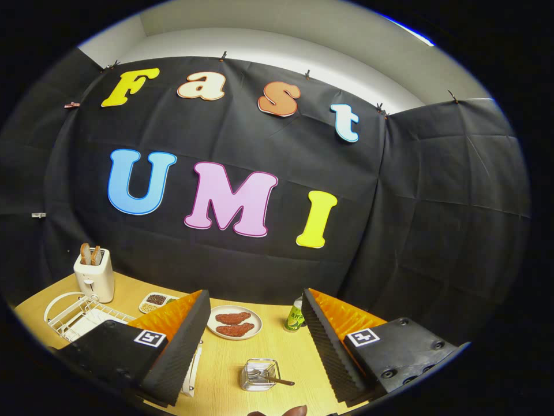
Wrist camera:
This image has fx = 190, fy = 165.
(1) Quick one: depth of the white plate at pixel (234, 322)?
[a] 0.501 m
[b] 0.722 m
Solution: a
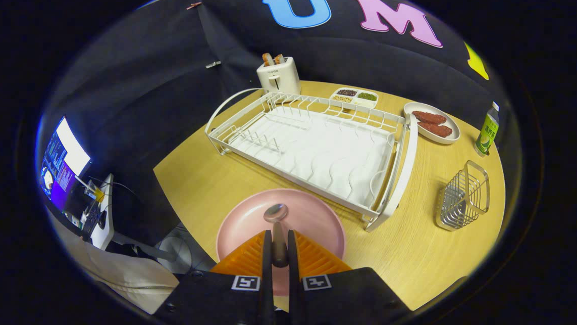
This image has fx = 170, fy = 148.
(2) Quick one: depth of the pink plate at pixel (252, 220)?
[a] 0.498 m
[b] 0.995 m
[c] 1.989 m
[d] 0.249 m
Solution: d
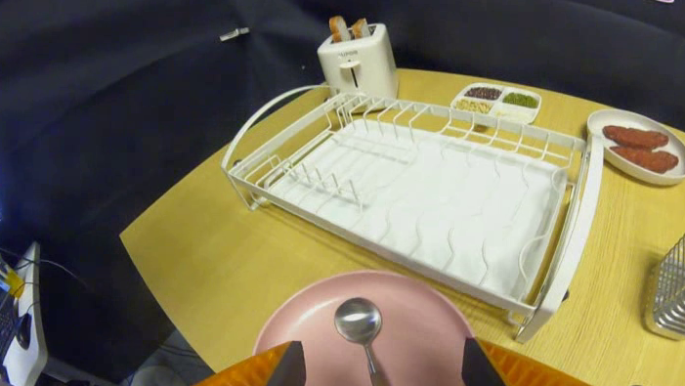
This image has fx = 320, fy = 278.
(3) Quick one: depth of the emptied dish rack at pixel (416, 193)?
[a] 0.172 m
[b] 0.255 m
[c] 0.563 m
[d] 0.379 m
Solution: d
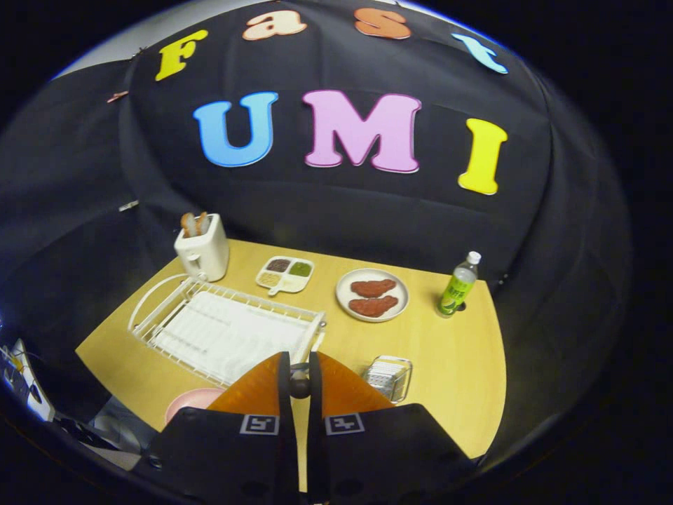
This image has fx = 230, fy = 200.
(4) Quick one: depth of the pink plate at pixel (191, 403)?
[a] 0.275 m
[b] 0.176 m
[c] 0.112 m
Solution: a
